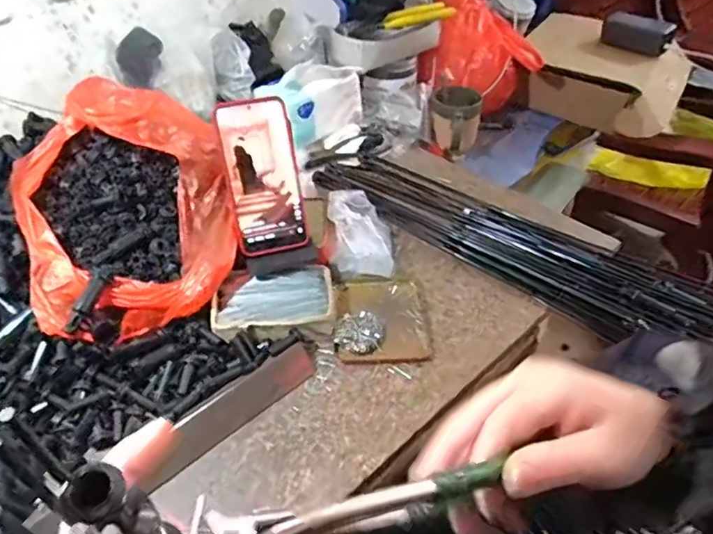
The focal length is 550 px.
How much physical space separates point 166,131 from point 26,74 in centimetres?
29.5

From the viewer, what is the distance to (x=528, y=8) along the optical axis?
3.803 feet

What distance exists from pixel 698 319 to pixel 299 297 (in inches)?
17.28

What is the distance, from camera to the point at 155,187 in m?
0.608

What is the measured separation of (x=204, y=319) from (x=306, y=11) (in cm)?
62.7

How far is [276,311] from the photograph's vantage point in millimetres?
588

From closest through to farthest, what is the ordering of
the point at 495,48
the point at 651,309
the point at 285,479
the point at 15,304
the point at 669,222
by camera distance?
the point at 285,479
the point at 15,304
the point at 651,309
the point at 495,48
the point at 669,222

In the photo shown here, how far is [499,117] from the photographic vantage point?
1063 mm

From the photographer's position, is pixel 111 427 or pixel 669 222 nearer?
pixel 111 427

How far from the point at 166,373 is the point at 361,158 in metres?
0.478

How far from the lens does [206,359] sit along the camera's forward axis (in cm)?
55.3

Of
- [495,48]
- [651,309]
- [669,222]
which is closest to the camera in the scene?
[651,309]

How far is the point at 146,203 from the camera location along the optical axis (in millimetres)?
604

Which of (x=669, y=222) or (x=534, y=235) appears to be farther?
(x=669, y=222)

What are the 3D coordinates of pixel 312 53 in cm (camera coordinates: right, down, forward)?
(-7.6, -36.5, 93.2)

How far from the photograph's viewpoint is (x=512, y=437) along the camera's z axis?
0.257m

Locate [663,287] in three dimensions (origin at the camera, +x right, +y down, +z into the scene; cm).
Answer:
(35.6, 2.4, 64.2)

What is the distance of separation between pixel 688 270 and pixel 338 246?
3.944ft

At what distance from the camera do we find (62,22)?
0.734 metres

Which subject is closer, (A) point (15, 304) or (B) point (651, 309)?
(A) point (15, 304)

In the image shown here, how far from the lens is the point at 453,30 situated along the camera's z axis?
0.983 m

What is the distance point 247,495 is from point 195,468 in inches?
2.21

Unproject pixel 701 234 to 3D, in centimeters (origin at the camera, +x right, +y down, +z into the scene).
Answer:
(85.0, -8.0, 136.5)
